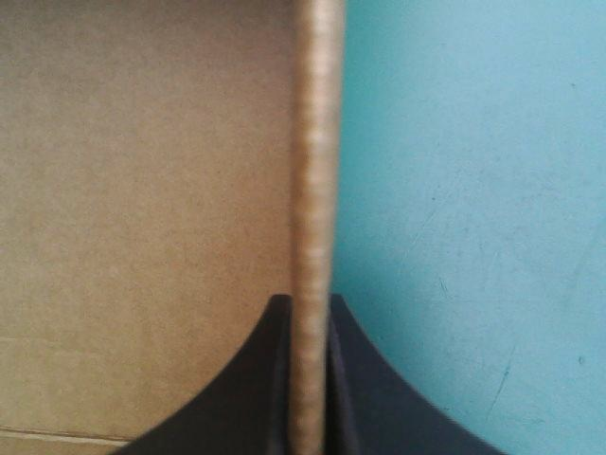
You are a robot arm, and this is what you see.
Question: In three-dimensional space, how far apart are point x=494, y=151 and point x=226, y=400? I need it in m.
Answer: 0.274 m.

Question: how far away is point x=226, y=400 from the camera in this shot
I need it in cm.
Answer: 7.3 cm.

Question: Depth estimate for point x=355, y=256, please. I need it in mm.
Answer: 298 mm.

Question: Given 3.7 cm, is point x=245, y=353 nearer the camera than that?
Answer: No.

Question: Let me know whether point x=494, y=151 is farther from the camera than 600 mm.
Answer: No.

